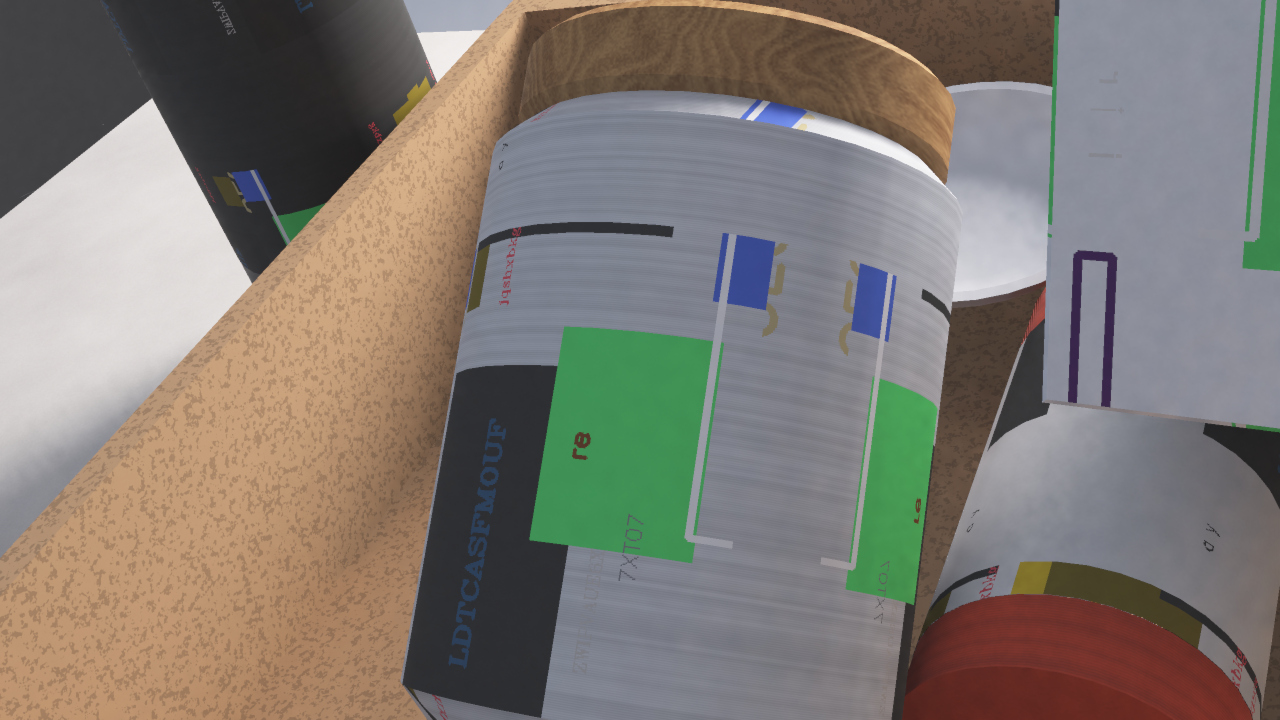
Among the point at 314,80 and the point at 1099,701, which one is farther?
the point at 314,80

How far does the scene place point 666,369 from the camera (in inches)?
8.59

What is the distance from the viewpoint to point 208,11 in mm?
392

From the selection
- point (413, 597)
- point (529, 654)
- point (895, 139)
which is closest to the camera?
point (529, 654)

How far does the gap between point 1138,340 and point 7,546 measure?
35.6cm

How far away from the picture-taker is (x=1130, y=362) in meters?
0.206

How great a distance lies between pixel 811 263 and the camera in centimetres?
22.3

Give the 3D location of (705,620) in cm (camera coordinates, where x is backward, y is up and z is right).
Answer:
(-21.2, -3.6, 0.9)

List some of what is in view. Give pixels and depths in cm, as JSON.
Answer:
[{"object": "jar", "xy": [694, 379], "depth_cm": 21.8}]

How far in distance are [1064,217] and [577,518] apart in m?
0.079

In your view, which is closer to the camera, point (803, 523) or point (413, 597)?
point (803, 523)

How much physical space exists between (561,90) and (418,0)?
266.1 centimetres

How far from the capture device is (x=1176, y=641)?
23.7 cm

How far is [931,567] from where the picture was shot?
0.332 metres

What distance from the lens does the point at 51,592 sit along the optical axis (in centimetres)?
31.0

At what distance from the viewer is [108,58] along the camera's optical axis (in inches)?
66.31

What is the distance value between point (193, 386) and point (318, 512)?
54mm

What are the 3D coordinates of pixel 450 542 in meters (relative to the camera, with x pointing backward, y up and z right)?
(-0.232, -0.028, -0.029)
